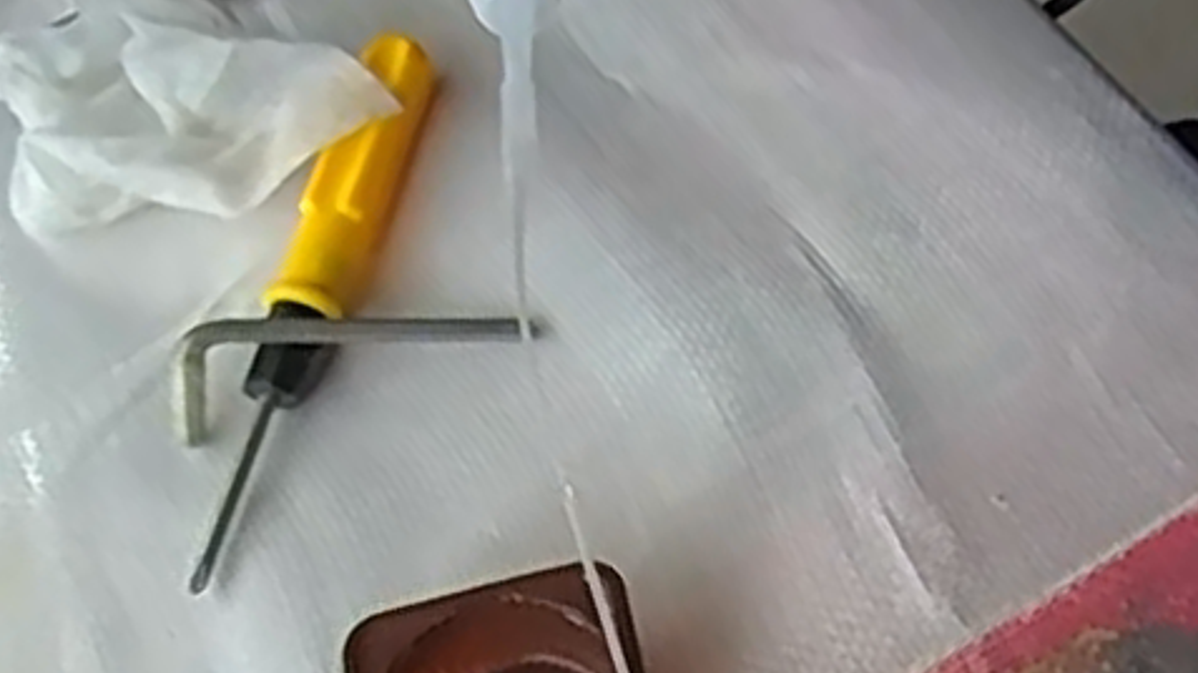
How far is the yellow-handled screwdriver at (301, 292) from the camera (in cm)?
34.1
